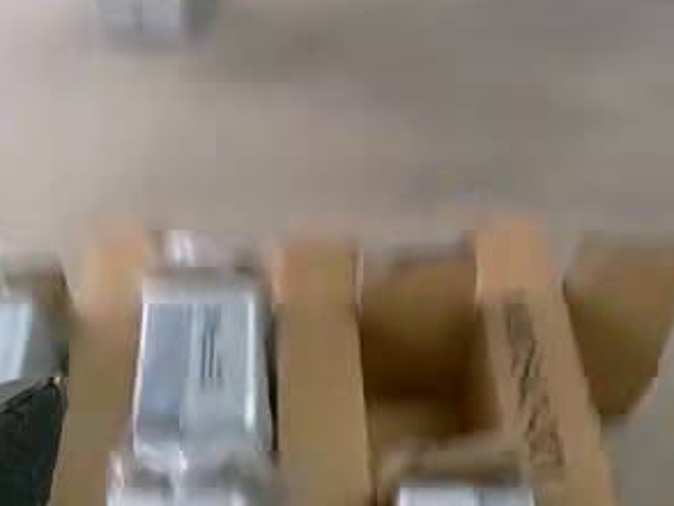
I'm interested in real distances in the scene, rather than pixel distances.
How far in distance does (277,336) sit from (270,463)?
35mm

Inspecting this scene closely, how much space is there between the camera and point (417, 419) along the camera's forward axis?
207mm

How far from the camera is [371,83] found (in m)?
0.301

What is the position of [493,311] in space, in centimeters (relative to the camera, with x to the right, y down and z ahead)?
(3.2, 1.3, 19.1)

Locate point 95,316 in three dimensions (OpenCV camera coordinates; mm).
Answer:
(-53, 14, 195)

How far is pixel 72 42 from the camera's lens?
31.5 centimetres

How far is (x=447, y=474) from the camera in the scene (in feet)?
0.517

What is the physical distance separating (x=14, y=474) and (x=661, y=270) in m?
0.142

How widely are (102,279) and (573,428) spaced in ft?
0.346

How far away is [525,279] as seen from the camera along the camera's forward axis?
19.4cm

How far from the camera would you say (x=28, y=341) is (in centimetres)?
17.8

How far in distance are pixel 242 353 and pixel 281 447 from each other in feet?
0.064

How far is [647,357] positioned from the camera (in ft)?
0.656

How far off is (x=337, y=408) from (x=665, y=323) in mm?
73

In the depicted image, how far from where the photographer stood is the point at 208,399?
0.164 metres

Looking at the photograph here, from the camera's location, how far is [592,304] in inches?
7.61

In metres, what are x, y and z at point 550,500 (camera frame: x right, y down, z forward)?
(0.038, 0.044, 0.159)
